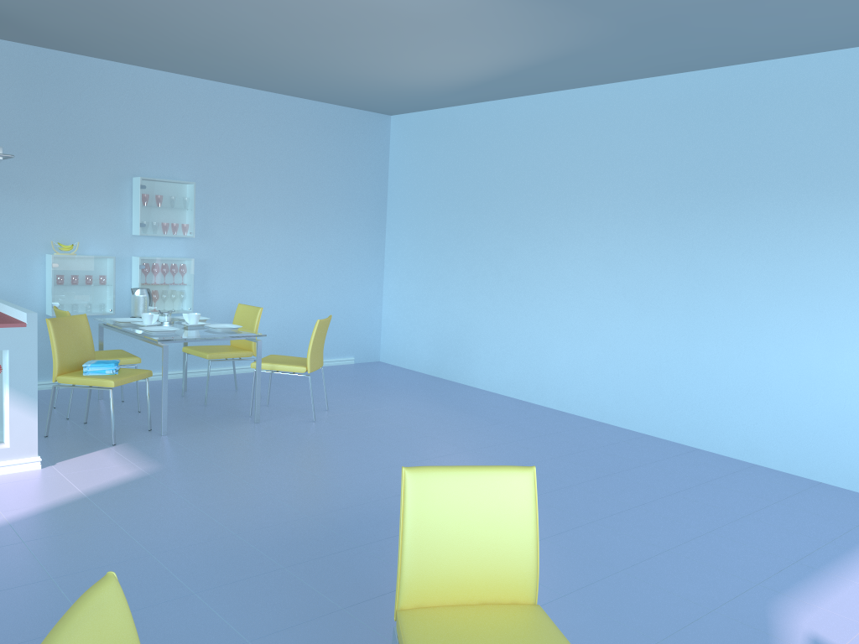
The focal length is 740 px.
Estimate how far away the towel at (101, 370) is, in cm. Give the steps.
Opposite edges: (82, 371), (118, 370)
True span ≈ 21.5 cm
Span in the image = sqrt((118 - 82)^2 + (371 - 370)^2) = 36 px
Distance from the camera = focal length * true span / span in the image = 740 * 21.5 / 36 = 441.9 cm
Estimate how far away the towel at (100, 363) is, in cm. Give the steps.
Opposite edges: (83, 364), (119, 362)
True span ≈ 21.7 cm
Span in the image = sqrt((119 - 83)^2 + (364 - 362)^2) = 36 px
Distance from the camera = focal length * true span / span in the image = 740 * 21.7 / 36 = 446.1 cm
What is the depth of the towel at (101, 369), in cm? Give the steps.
Opposite edges: (82, 370), (119, 369)
True span ≈ 21.7 cm
Span in the image = sqrt((119 - 82)^2 + (370 - 369)^2) = 37 px
Distance from the camera = focal length * true span / span in the image = 740 * 21.7 / 37 = 434.0 cm
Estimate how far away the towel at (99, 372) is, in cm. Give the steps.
Opposite edges: (82, 374), (118, 371)
True span ≈ 21.5 cm
Span in the image = sqrt((118 - 82)^2 + (374 - 371)^2) = 36 px
Distance from the camera = focal length * true span / span in the image = 740 * 21.5 / 36 = 441.9 cm
